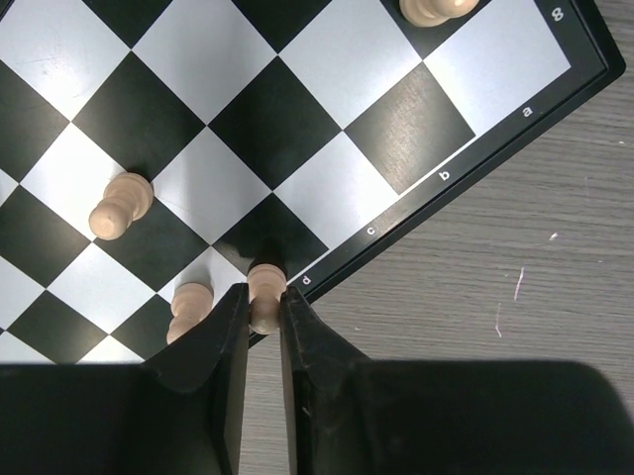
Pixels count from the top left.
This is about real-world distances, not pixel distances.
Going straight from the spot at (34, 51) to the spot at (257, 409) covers 18.7 cm.
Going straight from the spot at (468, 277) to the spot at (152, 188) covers 13.7 cm.
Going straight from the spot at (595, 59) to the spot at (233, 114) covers 11.3 cm.
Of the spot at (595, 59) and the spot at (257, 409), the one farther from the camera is the spot at (257, 409).
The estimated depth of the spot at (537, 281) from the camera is 19.8 cm.
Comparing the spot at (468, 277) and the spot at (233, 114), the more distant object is the spot at (468, 277).
